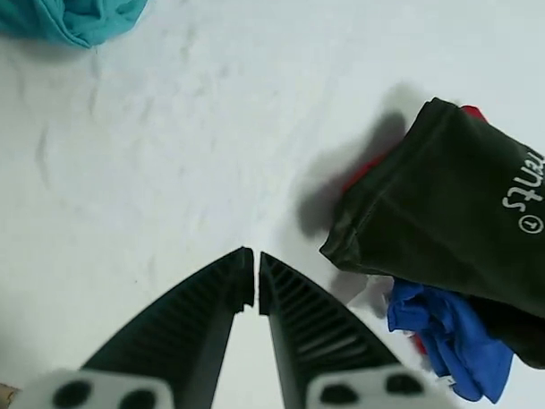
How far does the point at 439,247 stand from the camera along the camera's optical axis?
0.247 m

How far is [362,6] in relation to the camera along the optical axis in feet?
1.007

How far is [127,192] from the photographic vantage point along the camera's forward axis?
0.837 feet

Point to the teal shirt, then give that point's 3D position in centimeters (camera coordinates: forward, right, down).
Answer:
(71, 12), at (22.7, -11.2, -10.8)

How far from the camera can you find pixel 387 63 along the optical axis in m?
0.314

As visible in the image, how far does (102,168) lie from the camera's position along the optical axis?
0.821 ft

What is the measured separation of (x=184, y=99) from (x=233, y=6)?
0.073m

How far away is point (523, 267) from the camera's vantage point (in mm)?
231

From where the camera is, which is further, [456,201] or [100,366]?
[456,201]

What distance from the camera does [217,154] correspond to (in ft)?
0.895

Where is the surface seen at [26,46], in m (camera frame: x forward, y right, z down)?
(0.236, -0.143, -0.092)

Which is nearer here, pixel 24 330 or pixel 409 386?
pixel 409 386

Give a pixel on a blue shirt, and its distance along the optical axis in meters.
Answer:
(450, 334), 0.254 meters

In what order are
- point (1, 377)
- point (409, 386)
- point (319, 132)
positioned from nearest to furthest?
point (409, 386) < point (1, 377) < point (319, 132)

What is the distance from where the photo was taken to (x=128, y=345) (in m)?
0.089

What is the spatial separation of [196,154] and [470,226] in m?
0.180

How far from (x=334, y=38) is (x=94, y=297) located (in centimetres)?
24.3

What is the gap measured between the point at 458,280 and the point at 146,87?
22.5cm

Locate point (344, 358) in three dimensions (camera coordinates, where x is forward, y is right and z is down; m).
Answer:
(0.086, 0.015, 0.033)

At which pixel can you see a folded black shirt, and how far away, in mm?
[455, 233], 249 mm
